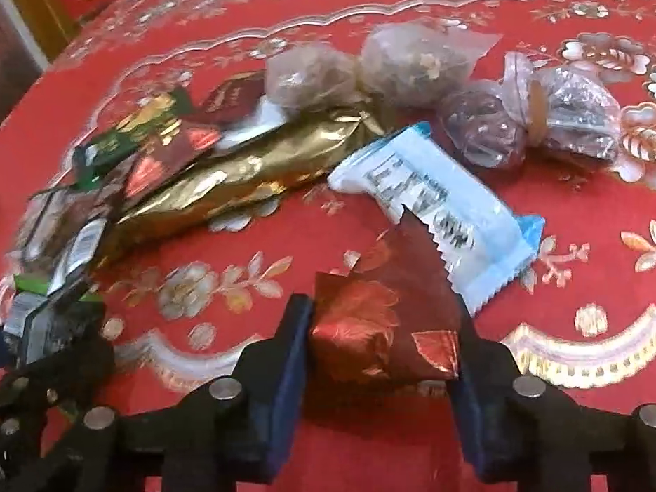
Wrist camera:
Prompt: Set the gripper width for the red foil wrapper seen at (386, 321): how wide is it in inches? Format: JSON
Response: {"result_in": 1.5}

Prompt: What distance separates the red foil wrapper seen at (386, 321) from the white-blue snack seen at (487, 245) in inches? Format: JSON
Response: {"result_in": 2.2}

Prompt: What is the depth value of the red foil wrapper seen at (386, 321) in inches? Format: JSON
Response: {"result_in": 3.9}

Prompt: Find the distance between the long gold wrapper seen at (309, 147) and the camera. (in inches) Format: JSON
Response: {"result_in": 7.5}

